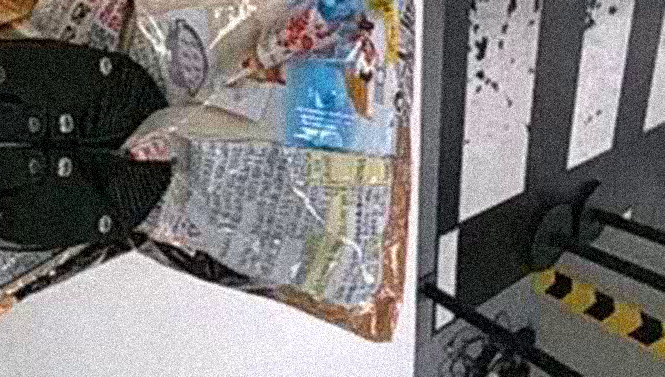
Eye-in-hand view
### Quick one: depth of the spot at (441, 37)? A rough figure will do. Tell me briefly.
I'd say 5 ft.

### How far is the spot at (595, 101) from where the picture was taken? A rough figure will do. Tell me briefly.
It's about 8 ft away.

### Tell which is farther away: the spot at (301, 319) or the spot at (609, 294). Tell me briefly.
Looks like the spot at (609, 294).

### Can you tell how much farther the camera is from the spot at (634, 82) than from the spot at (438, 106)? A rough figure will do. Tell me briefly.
The spot at (634, 82) is farther by 3 ft.

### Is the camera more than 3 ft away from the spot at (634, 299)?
Yes

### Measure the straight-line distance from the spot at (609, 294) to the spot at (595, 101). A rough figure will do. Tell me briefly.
It's about 3 ft.

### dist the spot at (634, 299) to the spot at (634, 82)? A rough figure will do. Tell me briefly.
roughly 3 ft

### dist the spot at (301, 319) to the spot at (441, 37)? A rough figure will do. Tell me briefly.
4 ft

